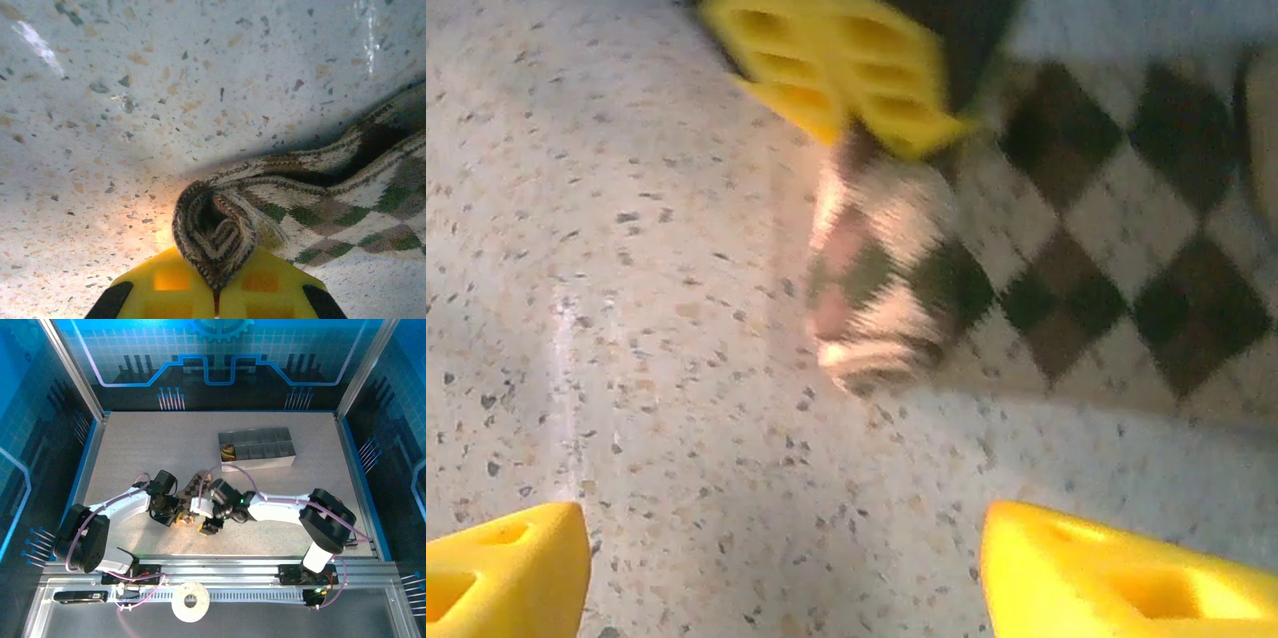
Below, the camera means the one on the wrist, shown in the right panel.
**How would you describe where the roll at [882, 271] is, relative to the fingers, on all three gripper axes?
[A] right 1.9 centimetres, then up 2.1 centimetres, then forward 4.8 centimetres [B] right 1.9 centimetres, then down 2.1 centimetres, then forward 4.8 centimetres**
[A] right 1.9 centimetres, then up 2.1 centimetres, then forward 4.8 centimetres

